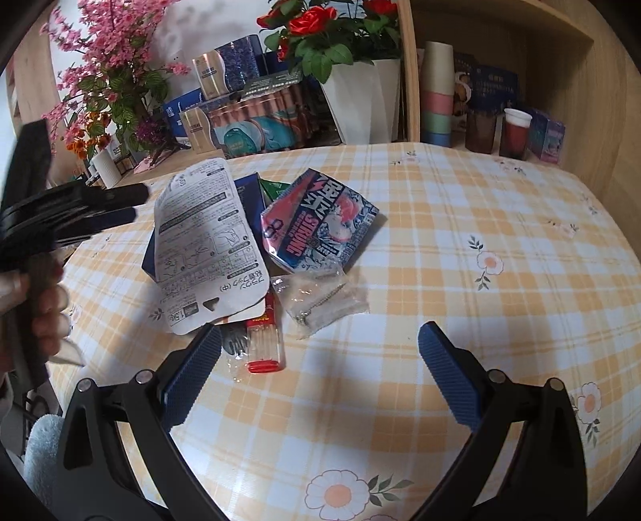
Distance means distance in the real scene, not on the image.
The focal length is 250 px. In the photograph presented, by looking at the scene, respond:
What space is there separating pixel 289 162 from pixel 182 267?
0.284 m

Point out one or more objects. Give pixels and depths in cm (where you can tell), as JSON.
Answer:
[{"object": "flat white card", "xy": [204, 241], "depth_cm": 21.0}, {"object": "small clear plastic bag", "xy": [320, 300]}, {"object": "green scrap", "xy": [272, 187], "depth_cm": 26.1}, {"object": "blue box", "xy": [247, 196], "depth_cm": 26.3}, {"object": "table", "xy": [500, 225], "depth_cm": 23.0}]

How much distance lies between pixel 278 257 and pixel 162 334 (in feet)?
0.474

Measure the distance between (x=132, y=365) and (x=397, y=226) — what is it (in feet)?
1.032

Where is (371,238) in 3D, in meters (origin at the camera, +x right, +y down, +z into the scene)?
(0.051, -0.018, 0.245)

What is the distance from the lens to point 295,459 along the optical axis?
0.117 meters

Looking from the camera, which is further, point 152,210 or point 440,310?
point 152,210

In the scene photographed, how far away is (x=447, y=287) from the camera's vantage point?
0.190 meters

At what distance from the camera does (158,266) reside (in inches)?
8.04

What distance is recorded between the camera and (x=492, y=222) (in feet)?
0.773

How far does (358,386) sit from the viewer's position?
0.149m

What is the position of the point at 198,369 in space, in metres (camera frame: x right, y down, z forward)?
(-0.049, 0.045, 0.083)

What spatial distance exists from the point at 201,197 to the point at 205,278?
0.270 ft

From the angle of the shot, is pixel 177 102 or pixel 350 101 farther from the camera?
pixel 177 102

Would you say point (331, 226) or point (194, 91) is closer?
point (331, 226)

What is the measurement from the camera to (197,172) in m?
0.227

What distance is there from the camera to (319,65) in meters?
0.289

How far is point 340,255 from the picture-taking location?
217mm
